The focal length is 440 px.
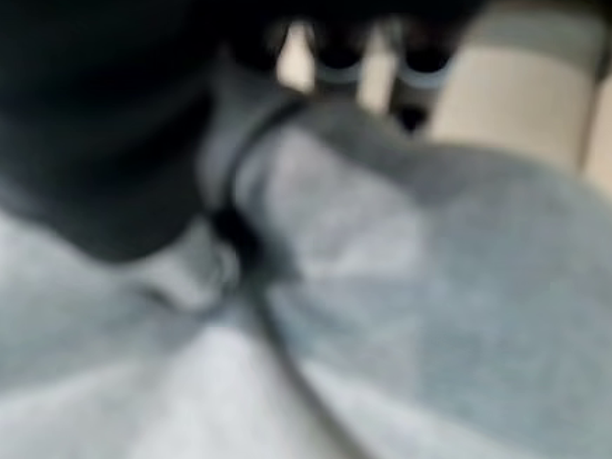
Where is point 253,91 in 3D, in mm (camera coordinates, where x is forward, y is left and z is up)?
(93, 11, 29)

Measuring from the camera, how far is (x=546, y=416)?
7.4cm

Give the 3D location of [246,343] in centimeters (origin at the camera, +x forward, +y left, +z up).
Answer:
(8.7, 1.2, -2.2)

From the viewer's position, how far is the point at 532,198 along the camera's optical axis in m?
0.084

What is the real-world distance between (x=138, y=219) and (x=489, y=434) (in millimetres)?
68

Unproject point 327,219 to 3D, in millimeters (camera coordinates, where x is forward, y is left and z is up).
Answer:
(86, -4, 2)

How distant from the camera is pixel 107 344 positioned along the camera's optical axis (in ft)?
0.296

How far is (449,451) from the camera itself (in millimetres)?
74

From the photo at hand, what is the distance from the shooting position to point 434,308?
0.266 feet

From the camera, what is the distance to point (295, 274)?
0.287 ft

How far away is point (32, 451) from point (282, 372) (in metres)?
0.049

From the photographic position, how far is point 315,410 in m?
0.080

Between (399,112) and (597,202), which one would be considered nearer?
(597,202)

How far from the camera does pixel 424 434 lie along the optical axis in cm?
7.5

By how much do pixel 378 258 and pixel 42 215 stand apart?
0.056 metres

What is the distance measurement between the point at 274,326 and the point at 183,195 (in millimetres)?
32

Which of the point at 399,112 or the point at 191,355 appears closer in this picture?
the point at 191,355

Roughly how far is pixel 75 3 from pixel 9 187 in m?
0.029

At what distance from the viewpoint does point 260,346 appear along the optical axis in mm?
86

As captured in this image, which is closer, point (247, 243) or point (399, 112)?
point (247, 243)

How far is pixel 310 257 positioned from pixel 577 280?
4.8 cm
